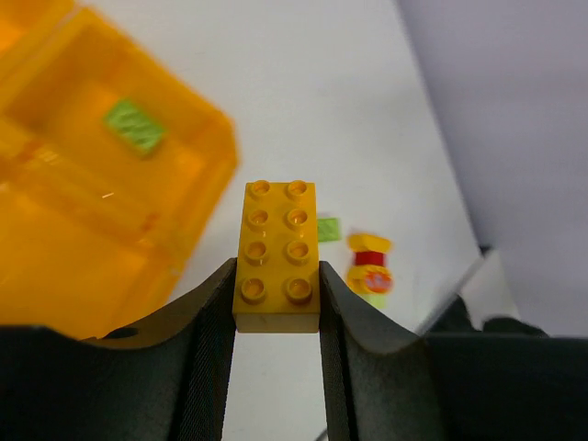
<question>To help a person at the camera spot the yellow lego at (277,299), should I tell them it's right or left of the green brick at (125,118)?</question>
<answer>right</answer>
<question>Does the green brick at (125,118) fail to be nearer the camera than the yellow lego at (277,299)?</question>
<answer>yes</answer>
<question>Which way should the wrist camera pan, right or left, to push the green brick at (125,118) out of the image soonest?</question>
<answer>right</answer>
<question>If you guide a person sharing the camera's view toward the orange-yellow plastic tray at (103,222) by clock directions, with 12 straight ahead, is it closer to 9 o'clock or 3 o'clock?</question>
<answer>9 o'clock</answer>
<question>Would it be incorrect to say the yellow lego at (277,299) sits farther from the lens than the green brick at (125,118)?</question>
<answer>yes</answer>
